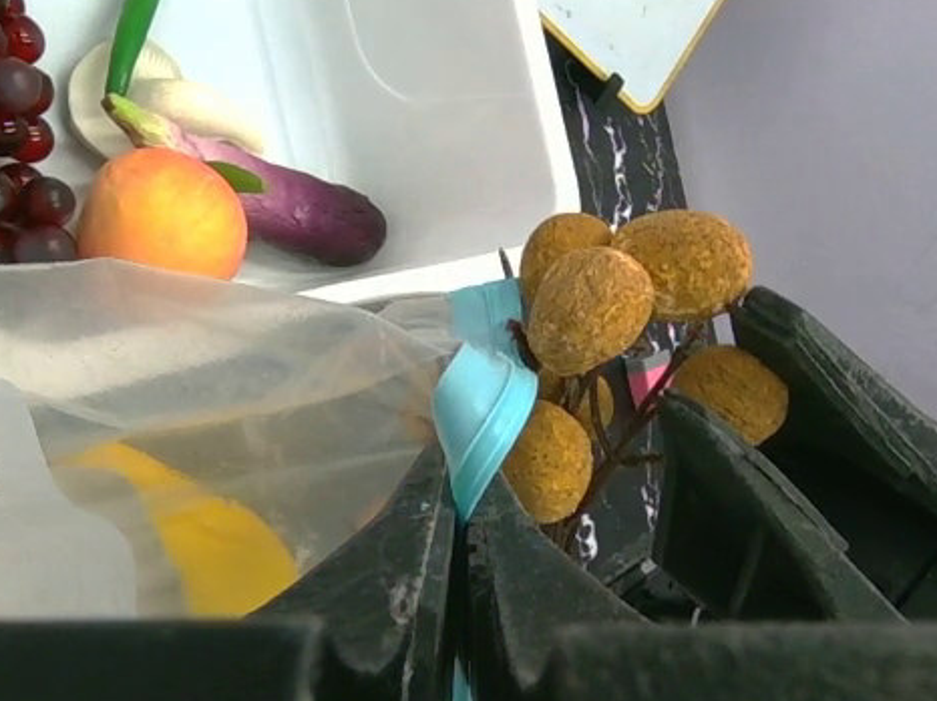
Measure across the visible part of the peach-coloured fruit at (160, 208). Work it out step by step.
Real size ≈ 6.2 cm
Endpoints: (89, 198), (244, 221)
Apparent size = √((244 − 89)² + (221 − 198)²) = 157 px
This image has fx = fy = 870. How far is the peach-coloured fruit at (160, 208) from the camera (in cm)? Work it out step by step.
Distance from the camera = focal length × real size / apparent size = 870 × 6.2 / 157 = 34.4 cm
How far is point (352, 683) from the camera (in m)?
0.044
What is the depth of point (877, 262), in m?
0.779
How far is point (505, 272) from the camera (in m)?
0.391
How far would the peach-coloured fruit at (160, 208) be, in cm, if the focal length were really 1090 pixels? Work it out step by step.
Distance from the camera = focal length × real size / apparent size = 1090 × 6.2 / 157 = 43.0 cm
